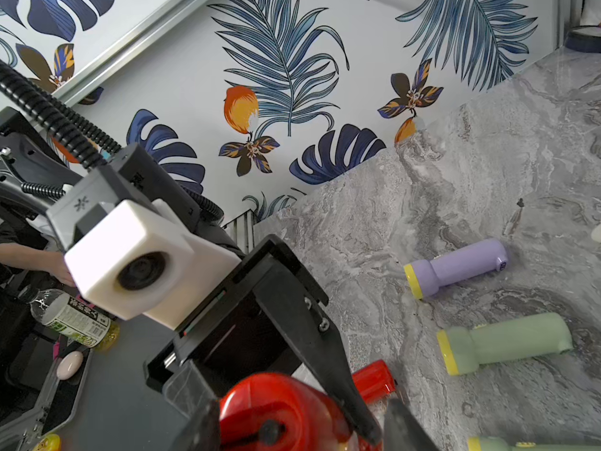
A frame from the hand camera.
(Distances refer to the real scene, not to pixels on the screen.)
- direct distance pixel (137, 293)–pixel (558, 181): 538 mm
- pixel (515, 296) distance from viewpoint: 382 mm
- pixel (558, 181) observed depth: 446 mm
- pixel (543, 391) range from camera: 314 mm
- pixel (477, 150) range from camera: 554 mm
